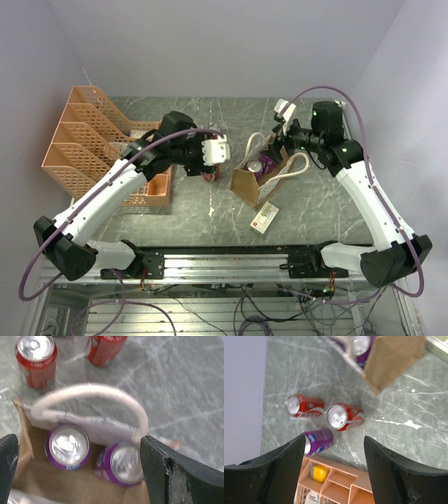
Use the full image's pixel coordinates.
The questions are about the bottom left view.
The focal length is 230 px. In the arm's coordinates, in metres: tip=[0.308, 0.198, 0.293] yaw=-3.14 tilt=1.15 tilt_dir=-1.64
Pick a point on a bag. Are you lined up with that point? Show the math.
Bag: pixel (71, 487)
Where the gripper would land, going straight down: (65, 456)
Offset right in the picture ≈ 0.018 m
Offset up in the picture ≈ -0.046 m
Picture right, in the arm's axes = (cos(yaw), sin(yaw)) = (cos(-3.14), sin(-3.14)) = (-1.000, -0.002)
Picture up, in the arm's axes = (-sin(yaw), cos(yaw)) = (0.002, -1.000)
Move = offset right · picture right + offset up · picture up = 0.018 · (-1.000, -0.002) + (-0.046) · (0.002, -1.000) = (-0.018, 0.046) m
New position = tip + move = (0.308, 0.198) + (-0.018, 0.046) = (0.290, 0.244) m
Distance to move = √((-0.018)² + 0.046²) = 0.049 m
Lined up (within 0.02 m)? 0.049 ≥ 0.02, so no
